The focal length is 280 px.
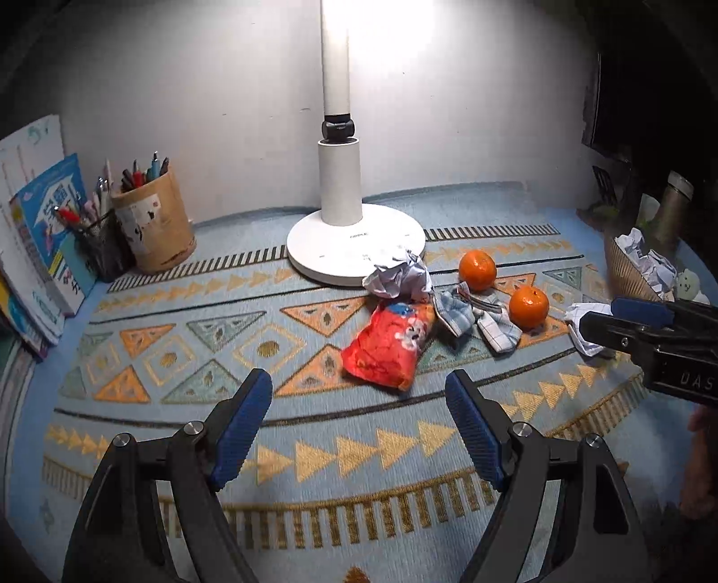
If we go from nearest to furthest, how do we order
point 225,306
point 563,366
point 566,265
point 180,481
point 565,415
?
point 180,481 < point 565,415 < point 563,366 < point 225,306 < point 566,265

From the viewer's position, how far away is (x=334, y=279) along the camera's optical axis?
262 millimetres

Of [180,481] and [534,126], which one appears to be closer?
[180,481]

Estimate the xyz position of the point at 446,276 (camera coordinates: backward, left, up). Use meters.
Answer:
(-0.278, -0.096, 0.024)

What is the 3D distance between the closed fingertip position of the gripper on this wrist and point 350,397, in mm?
66

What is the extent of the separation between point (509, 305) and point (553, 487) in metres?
0.165

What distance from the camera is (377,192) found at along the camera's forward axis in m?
0.385

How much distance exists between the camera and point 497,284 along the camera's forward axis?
26.7 centimetres

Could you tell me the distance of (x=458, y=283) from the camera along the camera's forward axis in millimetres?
270

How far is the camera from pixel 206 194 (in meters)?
0.339

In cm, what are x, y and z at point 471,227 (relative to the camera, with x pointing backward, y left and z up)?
(-35.3, -16.3, 10.0)

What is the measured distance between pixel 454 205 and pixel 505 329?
0.827ft

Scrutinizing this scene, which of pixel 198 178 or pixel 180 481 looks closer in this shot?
pixel 180 481

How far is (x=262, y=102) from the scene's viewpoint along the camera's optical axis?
0.271m

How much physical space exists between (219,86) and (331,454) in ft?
1.346

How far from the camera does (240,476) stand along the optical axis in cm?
14.1

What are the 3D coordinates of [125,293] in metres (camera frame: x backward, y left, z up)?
(-0.276, 0.310, 0.007)

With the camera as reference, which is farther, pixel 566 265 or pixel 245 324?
pixel 566 265

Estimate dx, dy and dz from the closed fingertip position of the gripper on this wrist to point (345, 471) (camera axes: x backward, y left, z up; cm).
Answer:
(-1.6, 0.6, -7.2)

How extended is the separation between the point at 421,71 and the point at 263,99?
0.692 ft

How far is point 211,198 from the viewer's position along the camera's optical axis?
0.345 meters

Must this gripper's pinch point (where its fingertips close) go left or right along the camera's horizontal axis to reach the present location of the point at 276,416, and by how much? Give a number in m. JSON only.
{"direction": "left", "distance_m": 0.055}

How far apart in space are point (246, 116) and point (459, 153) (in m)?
0.309

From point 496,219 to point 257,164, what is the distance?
36.1 cm

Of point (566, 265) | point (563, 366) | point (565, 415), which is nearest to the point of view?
point (565, 415)

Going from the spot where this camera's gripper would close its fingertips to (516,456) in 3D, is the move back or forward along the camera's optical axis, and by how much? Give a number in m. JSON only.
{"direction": "back", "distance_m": 0.071}

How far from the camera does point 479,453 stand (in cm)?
7.3
